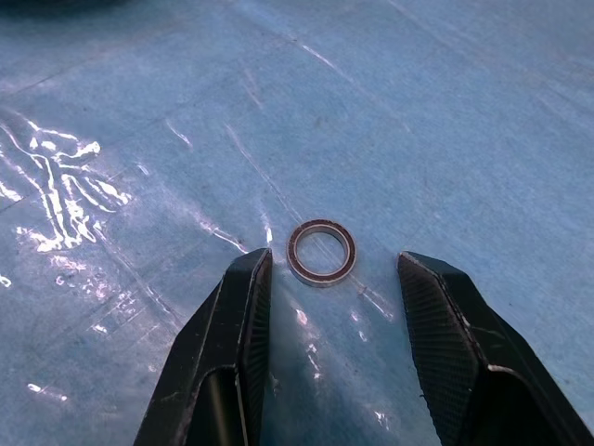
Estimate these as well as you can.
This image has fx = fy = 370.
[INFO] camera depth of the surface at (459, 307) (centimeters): 7.2
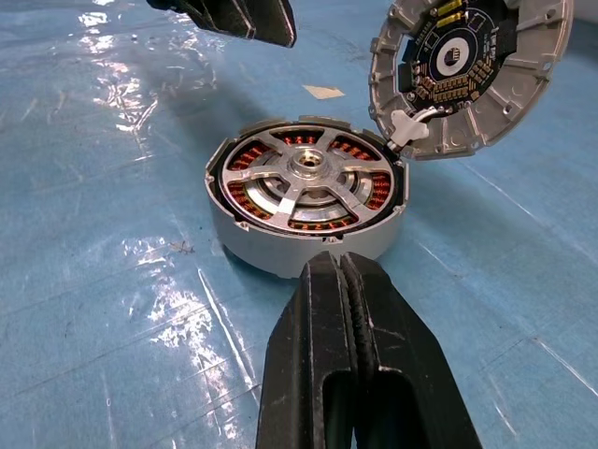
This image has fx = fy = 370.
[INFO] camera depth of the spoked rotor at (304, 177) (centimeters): 16.4
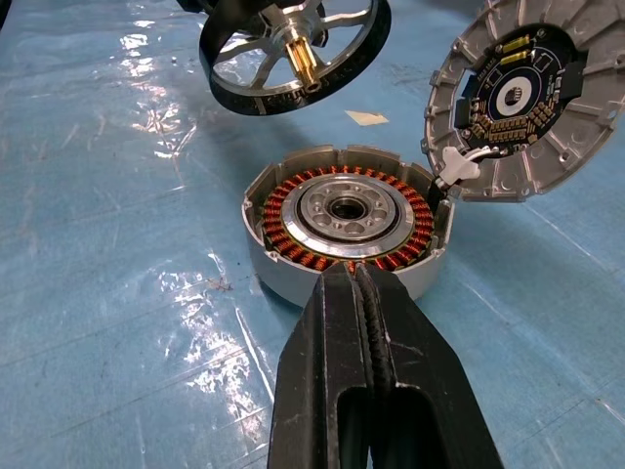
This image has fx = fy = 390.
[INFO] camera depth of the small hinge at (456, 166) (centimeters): 17.0
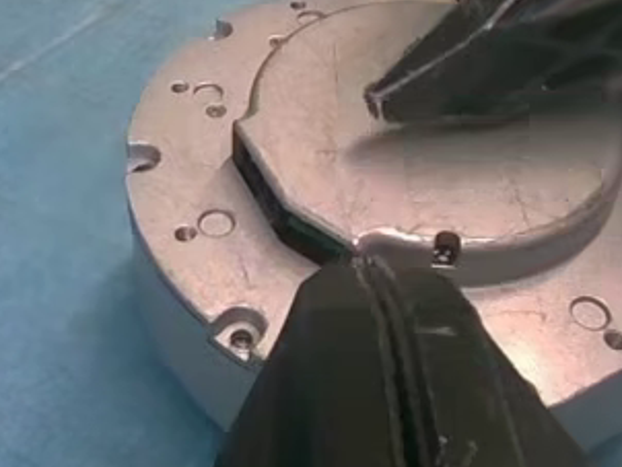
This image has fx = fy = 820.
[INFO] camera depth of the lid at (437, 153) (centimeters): 11.7
